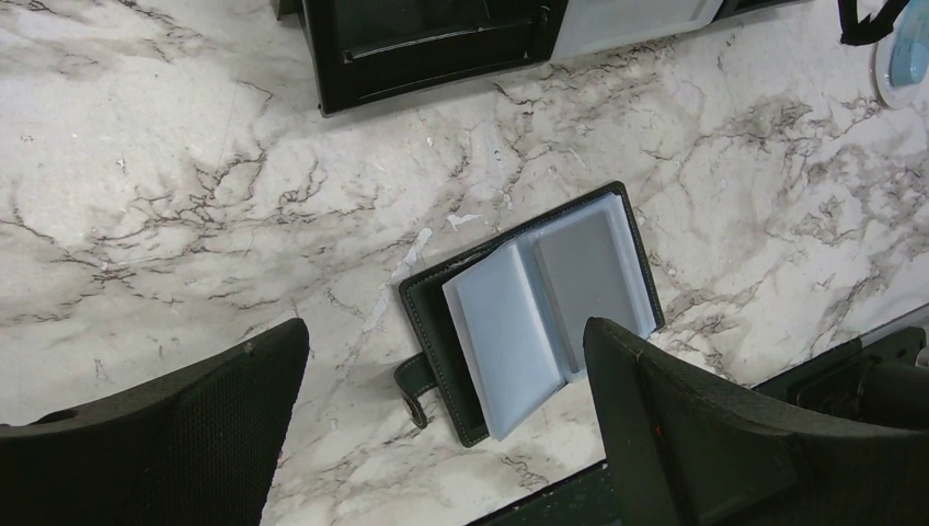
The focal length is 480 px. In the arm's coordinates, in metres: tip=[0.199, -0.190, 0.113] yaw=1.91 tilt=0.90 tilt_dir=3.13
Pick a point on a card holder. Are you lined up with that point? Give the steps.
Card holder: at (436, 367)
Spot straight below the gripper: (371, 296)
Gap right in the image ≈ 0.033 m
Gap up in the image ≈ -0.039 m
Image right, in the arm's axes = (cos(yaw), sin(yaw)) = (cos(1.91), sin(1.91)) = (-0.333, 0.943)
Image up, in the arm's axes = (-sin(yaw), cos(yaw)) = (-0.943, -0.333)
Move = gap right × image right + gap up × image up = 0.033 × (-0.333, 0.943) + (-0.039) × (-0.943, -0.333) = (0.026, 0.044) m
New position = tip + move = (0.199, -0.190) + (0.026, 0.044) = (0.225, -0.146) m
Length of the move = √(0.026² + 0.044²) = 0.051 m
Lined up (within 0.02 m)? 0.051 ≥ 0.02, so no
